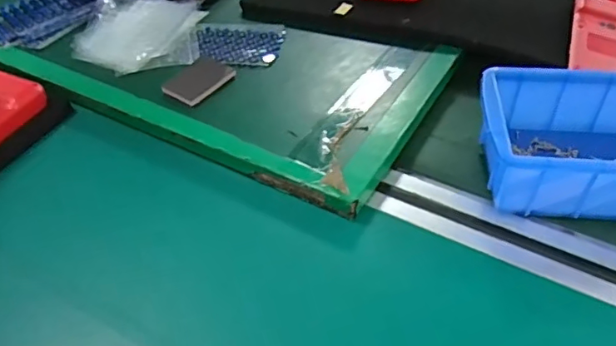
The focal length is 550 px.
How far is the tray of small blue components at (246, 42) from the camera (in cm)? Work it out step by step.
Edges: (196, 39), (284, 40)
Actual size ≈ 7.7 cm
Apparent size = sqrt((284 - 196)^2 + (40 - 39)^2) = 88 px
Distance from the camera = focal length * actual size / apparent size = 550 * 7.7 / 88 = 48.1 cm
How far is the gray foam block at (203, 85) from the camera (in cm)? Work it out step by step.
Edges: (161, 89), (236, 73)
Actual size ≈ 6.1 cm
Apparent size = sqrt((236 - 161)^2 + (89 - 73)^2) = 77 px
Distance from the camera = focal length * actual size / apparent size = 550 * 6.1 / 77 = 43.6 cm
